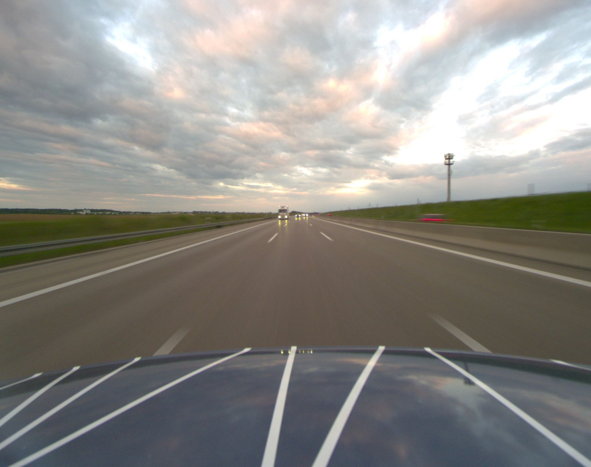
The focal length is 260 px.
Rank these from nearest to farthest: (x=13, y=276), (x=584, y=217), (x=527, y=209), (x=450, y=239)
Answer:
(x=13, y=276)
(x=450, y=239)
(x=584, y=217)
(x=527, y=209)

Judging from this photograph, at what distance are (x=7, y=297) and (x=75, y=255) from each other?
19.9 ft

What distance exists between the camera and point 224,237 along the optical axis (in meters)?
19.7

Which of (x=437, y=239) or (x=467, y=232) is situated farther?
(x=437, y=239)

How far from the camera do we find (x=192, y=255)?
11254 millimetres

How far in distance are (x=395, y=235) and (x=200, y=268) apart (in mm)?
12306

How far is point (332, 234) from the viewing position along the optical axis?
18.9 metres

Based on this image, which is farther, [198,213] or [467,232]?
[198,213]

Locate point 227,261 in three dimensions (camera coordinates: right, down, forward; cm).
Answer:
(-250, 98, 956)

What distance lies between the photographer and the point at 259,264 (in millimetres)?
8741

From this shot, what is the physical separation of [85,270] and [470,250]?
13.5m

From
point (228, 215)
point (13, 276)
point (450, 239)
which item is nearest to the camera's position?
point (13, 276)

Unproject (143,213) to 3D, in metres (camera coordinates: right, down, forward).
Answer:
(-12.85, -1.75, 21.88)

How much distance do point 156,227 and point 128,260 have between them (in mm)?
12602

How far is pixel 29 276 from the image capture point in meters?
7.82

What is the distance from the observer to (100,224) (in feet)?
53.7

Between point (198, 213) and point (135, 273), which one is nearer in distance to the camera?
point (135, 273)

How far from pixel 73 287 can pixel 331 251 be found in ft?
27.1

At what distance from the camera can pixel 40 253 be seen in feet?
29.5

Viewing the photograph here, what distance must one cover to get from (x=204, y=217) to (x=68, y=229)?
21.3m

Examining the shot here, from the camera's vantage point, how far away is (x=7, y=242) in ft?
35.1

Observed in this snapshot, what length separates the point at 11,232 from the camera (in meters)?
11.2

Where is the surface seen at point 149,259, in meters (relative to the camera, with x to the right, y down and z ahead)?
(-5.75, 1.01, 10.31)
